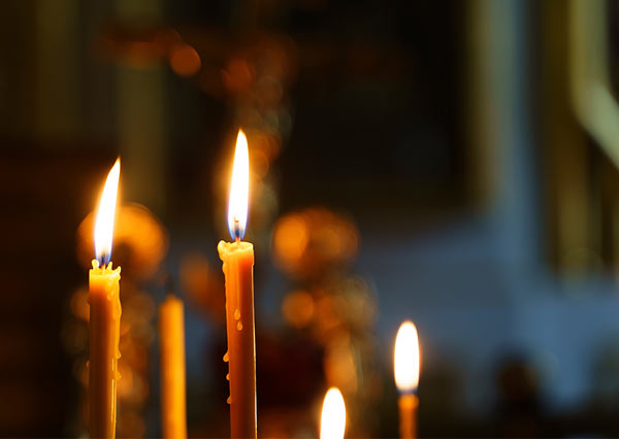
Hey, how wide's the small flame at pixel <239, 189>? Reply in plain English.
For the small flame at pixel <239, 189>, the width is 0.005m.

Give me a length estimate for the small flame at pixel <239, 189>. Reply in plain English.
Measured end to end, the small flame at pixel <239, 189> is approximately 0.028m.

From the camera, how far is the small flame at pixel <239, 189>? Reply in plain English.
The small flame at pixel <239, 189> has a depth from the camera of 0.302m.

